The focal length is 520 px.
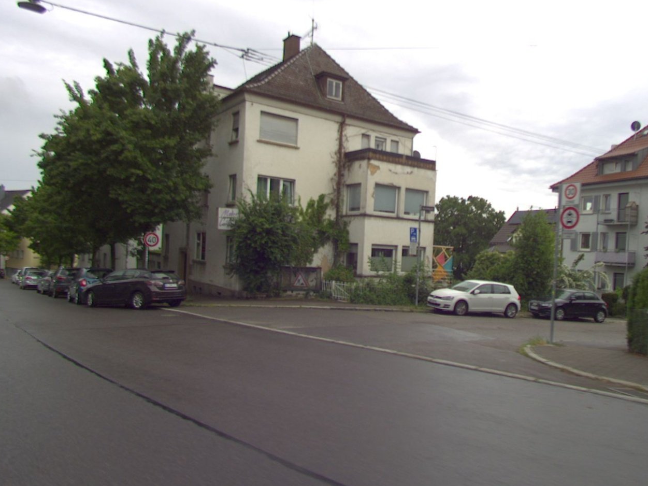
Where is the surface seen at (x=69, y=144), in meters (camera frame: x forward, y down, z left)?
(22.84, -4.01, 10.62)

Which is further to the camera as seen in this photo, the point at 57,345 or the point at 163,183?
the point at 163,183

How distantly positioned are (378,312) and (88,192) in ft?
43.2

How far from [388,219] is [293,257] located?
5.75 metres

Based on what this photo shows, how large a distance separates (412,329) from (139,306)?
31.6 ft

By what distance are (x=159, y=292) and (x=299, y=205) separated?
30.4ft

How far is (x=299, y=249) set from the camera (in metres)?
25.8

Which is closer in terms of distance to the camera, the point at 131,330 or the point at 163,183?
the point at 131,330

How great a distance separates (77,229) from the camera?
38258mm

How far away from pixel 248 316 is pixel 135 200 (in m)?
8.35

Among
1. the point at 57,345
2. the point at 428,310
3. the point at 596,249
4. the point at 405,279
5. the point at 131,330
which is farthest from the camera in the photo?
the point at 596,249

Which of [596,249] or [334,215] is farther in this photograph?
[596,249]

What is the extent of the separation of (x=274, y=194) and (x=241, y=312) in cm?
716

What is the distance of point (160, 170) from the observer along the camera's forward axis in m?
22.3

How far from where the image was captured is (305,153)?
25922mm

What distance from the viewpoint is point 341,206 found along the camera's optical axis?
2708cm

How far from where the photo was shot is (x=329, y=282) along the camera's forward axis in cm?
2542

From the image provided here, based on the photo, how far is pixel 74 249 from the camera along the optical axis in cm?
4673

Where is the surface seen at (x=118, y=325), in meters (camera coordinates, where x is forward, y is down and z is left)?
(14.03, 2.10, 5.36)

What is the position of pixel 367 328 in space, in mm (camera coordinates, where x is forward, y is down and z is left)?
(14688, 2373, -1260)

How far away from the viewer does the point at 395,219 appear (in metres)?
26.4

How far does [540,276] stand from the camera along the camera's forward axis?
25604 millimetres

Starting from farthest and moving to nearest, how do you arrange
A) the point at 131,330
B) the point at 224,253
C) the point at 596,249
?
the point at 596,249 → the point at 224,253 → the point at 131,330
